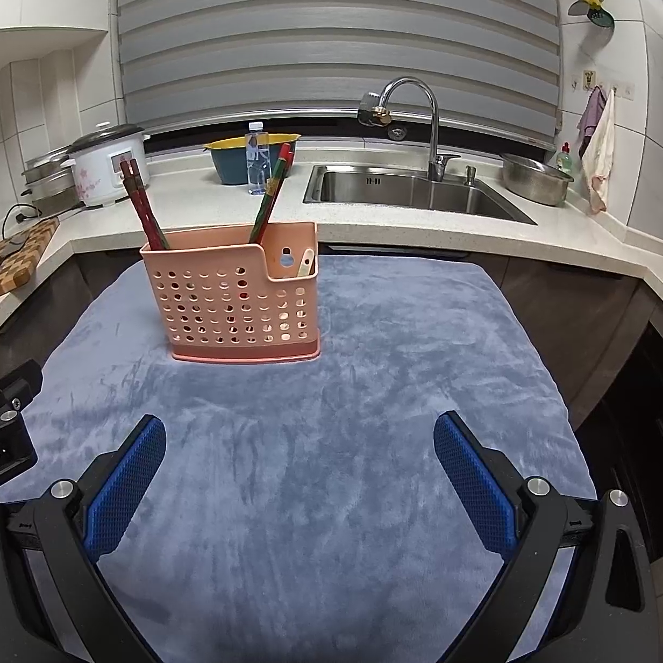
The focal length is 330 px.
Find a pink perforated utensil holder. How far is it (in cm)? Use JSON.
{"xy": [234, 300], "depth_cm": 33.7}
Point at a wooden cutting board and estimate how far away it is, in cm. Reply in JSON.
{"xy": [16, 271], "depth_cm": 48.5}
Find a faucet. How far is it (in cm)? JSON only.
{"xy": [374, 113], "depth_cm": 71.1}
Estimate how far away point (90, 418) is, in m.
0.314
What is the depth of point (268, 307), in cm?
34.3
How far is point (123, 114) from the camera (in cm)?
96.8
